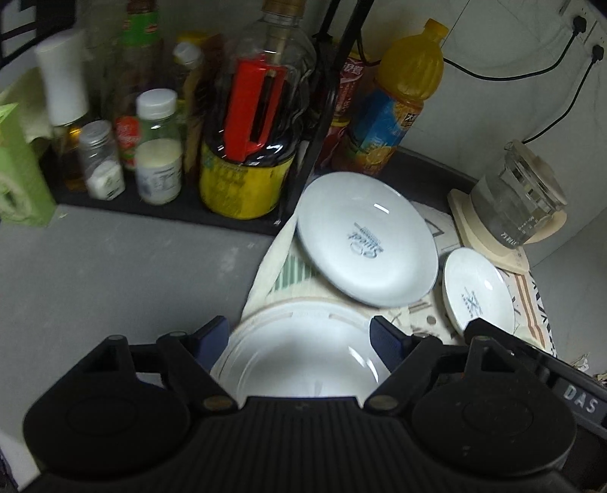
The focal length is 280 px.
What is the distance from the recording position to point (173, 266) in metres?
0.279

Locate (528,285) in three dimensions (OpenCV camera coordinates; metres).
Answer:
(0.497, 0.067, 0.466)

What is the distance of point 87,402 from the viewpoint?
0.158 feet

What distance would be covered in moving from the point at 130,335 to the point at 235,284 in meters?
0.122

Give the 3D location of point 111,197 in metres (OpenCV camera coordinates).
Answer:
(-0.227, -0.068, 0.278)

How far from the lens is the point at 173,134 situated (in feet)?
0.825

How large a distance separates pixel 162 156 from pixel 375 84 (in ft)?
0.890

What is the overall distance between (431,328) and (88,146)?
0.454m

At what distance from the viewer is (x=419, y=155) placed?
47.4 cm

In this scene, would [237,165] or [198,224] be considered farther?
[198,224]

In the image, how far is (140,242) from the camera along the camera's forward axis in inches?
11.01

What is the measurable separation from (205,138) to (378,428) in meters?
0.270

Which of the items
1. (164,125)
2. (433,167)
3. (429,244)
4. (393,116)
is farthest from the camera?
(433,167)

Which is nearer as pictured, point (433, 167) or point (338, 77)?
point (338, 77)

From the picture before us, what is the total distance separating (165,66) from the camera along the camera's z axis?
0.212 m

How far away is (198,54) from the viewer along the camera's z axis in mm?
193

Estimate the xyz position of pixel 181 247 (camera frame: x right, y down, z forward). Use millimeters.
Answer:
(-132, -8, 293)

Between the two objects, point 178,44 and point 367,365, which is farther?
point 367,365

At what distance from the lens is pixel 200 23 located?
259mm

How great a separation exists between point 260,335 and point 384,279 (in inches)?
7.08

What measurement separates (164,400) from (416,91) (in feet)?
1.233

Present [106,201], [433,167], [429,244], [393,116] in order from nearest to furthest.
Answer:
[106,201], [393,116], [429,244], [433,167]

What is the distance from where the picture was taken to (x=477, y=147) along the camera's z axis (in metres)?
0.450
